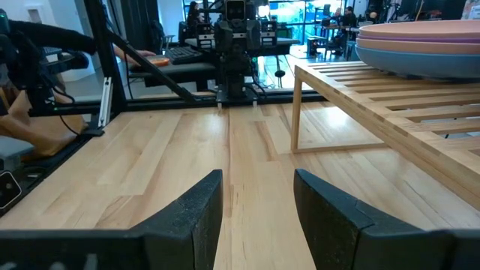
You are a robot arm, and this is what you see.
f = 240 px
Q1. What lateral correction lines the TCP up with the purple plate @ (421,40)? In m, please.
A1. 0.182 m right

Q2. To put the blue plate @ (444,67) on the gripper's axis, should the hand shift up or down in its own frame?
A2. up

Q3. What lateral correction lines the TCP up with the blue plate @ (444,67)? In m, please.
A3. 0.207 m right

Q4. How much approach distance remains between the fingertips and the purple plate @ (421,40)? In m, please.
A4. 0.177 m

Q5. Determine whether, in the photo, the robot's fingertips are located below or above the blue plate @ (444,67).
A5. below

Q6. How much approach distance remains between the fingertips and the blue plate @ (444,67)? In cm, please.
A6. 16.7 cm

